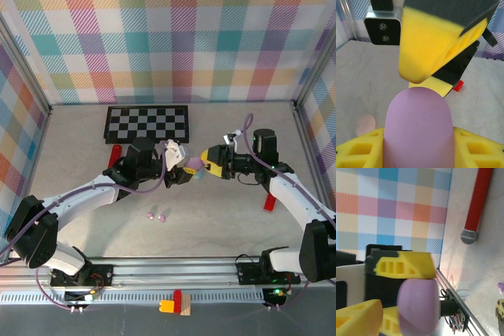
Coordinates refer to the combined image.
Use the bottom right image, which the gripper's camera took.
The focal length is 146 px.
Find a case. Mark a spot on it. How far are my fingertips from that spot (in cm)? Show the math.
Where the fingertips would meet: pixel (438, 306), depth ≈ 9.3 cm
Case: pixel (418, 307), depth ≈ 9.7 cm
Ahead = object depth - fingertip depth = 9.7 - 9.3 = 0.4 cm
Right of the fingertips ≈ -1.4 cm
Down from the fingertips ≈ 0.2 cm
Total distance = √(ahead² + right² + down²) = √(0.4² + (-1.4)² + 0.2²) = 1.5 cm
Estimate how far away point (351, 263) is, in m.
0.240
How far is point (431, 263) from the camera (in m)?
0.134
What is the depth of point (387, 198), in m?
0.707
